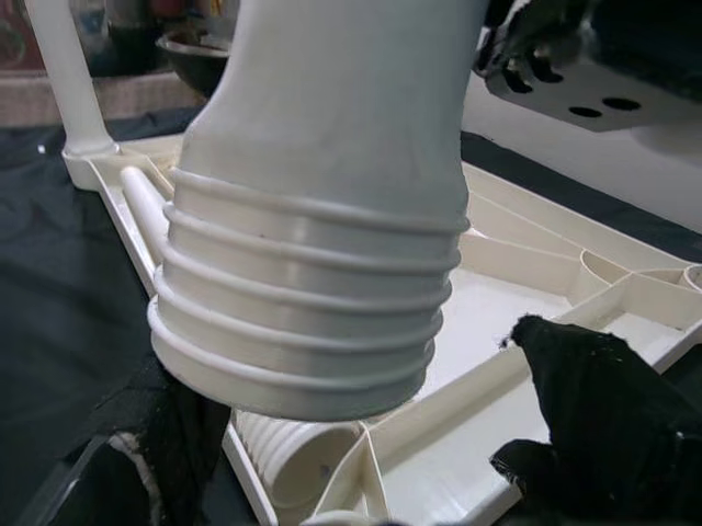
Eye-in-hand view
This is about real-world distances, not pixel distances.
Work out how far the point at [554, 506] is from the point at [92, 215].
41.4 cm.
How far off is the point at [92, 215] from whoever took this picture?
38.7 cm.
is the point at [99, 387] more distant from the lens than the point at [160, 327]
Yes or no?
Yes.
